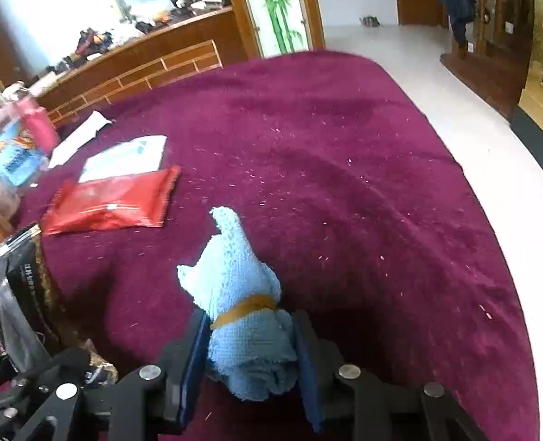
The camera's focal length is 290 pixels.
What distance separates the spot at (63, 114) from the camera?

98.1 centimeters

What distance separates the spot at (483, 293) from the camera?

14.1 centimeters

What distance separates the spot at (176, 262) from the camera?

21.6 centimeters

